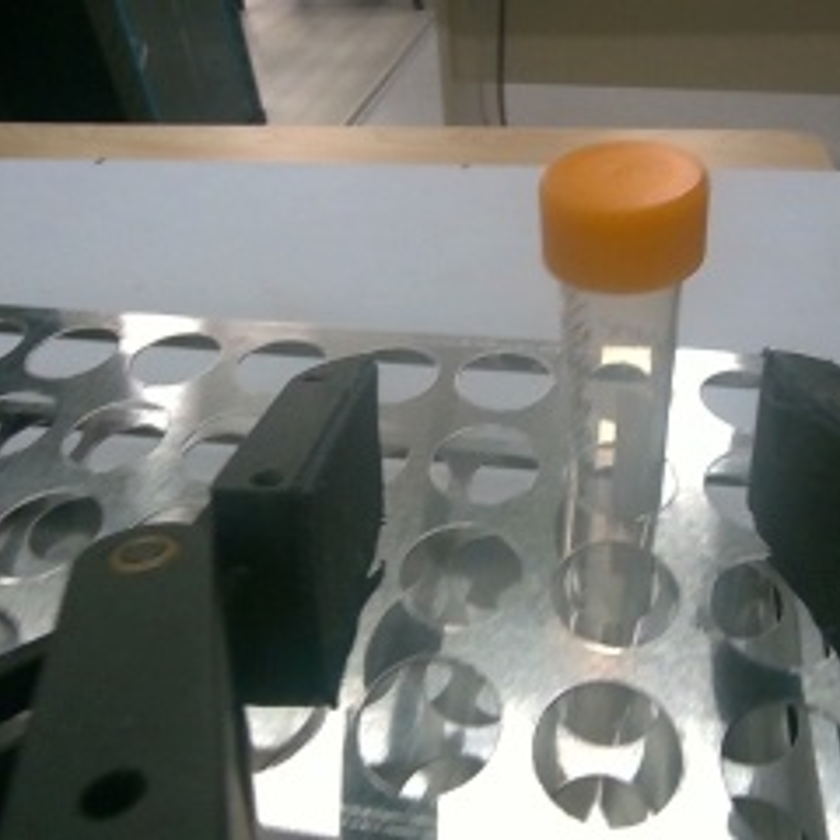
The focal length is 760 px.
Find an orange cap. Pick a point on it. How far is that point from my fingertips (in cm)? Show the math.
Where the fingertips would meet: pixel (573, 464), depth ≈ 11.2 cm
Orange cap: pixel (624, 190), depth ≈ 9.1 cm
Ahead = object depth − fingertip depth = 9.1 − 11.2 = -2.1 cm
Right of the fingertips ≈ 0.4 cm
Down from the fingertips ≈ -3.4 cm
Straight-line distance = √(ahead² + right² + down²) = √((-2.1)² + 0.4² + (-3.4)²) = 4.0 cm
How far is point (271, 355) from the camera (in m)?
0.161
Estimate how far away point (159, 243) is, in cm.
34.3
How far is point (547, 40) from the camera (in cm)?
140.3
